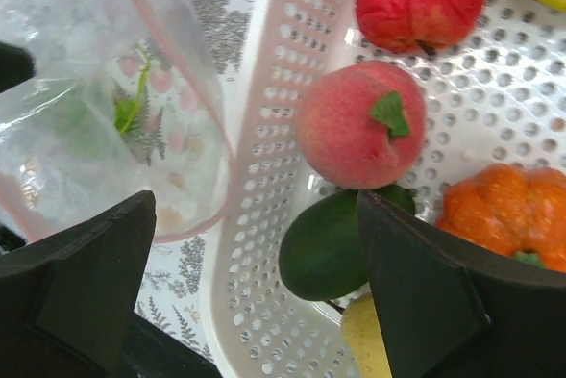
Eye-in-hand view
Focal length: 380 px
To be in the horizontal centre of the wrist-camera image, the orange pumpkin-like fruit at [506, 209] would need to be nudged to the left.
Measured against the yellow fruit at [361, 334], the orange pumpkin-like fruit at [506, 209] falls to the right in the image.
The way the orange pumpkin-like fruit at [506, 209] must go, vertically in the frame, to land at the yellow fruit at [361, 334] is down.
